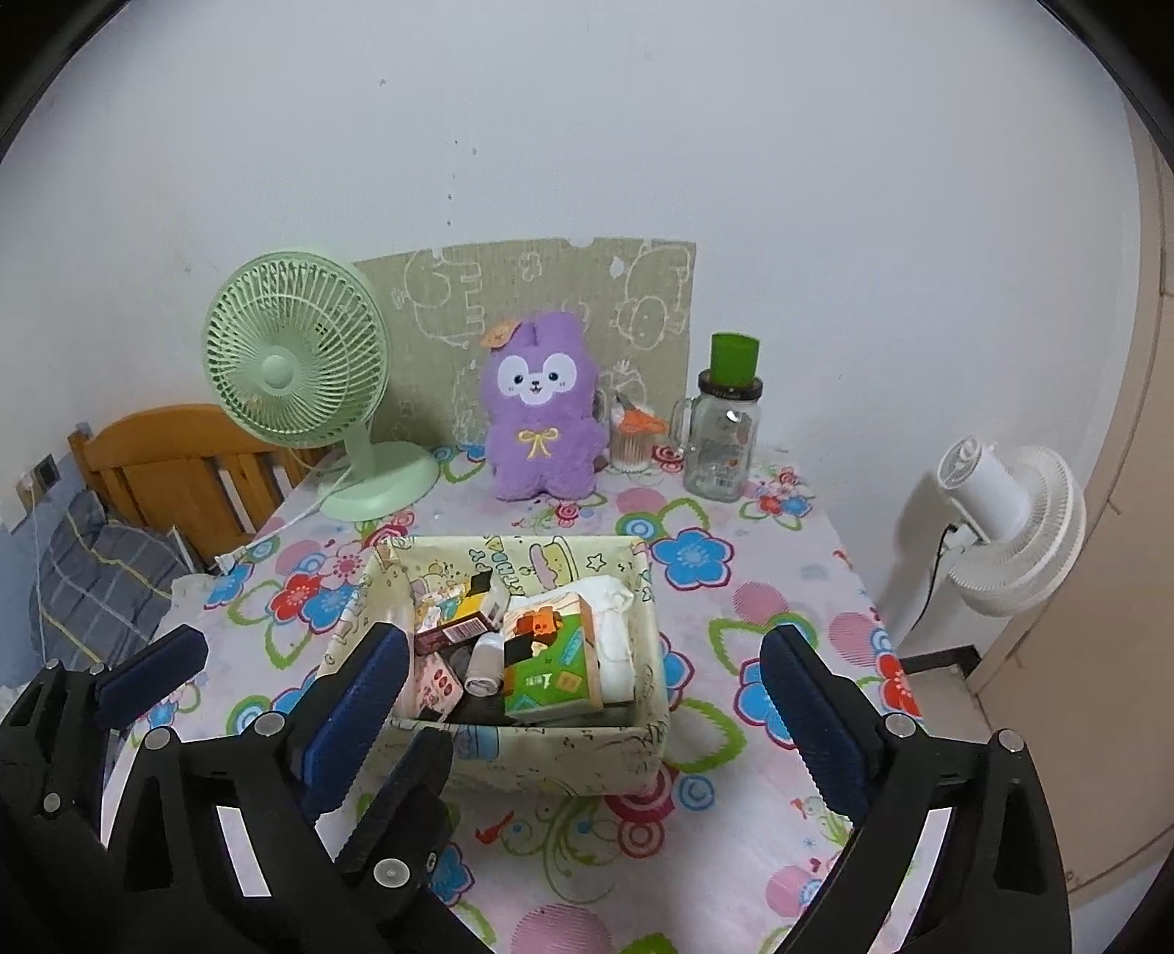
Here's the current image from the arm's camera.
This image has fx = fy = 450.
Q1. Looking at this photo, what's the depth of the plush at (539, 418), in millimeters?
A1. 492 millimeters

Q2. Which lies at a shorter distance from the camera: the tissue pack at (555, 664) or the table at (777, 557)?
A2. the tissue pack

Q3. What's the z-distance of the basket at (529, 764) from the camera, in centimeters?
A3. 20.7 centimeters

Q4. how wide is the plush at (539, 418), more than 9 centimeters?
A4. yep

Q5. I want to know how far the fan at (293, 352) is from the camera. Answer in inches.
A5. 13.3 inches

